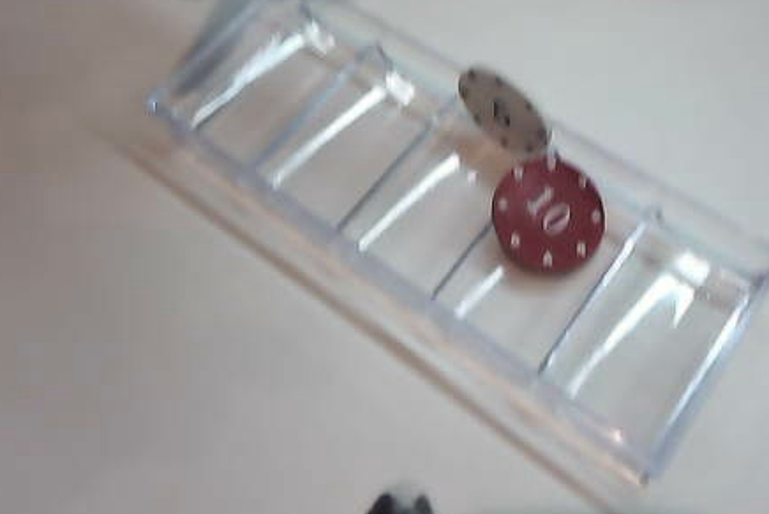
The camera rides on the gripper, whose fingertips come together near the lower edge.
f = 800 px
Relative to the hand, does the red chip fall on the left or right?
Right
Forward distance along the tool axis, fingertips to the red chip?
Approx. 15.9 centimetres
